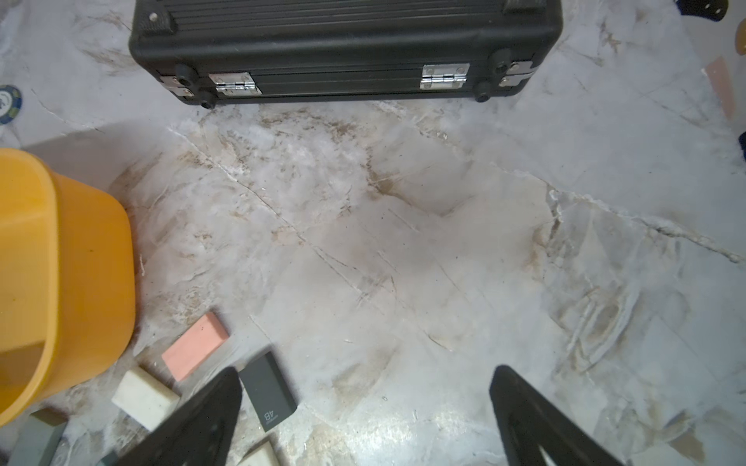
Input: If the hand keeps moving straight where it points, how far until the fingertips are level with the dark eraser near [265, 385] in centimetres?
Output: 6.1 cm
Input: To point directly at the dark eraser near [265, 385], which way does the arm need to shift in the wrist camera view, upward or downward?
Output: down
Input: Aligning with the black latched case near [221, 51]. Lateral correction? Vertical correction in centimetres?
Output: 10.2 cm left, then 11.1 cm up
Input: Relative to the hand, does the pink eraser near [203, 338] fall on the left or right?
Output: left
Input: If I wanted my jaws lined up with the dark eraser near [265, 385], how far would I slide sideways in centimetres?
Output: 7.5 cm left
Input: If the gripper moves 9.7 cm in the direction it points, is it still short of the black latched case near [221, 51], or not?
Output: yes
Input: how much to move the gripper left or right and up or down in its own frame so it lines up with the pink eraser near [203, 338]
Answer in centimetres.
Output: 12.7 cm left, then 7.0 cm down
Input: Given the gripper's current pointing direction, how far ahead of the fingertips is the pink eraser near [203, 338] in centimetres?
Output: 8.2 cm
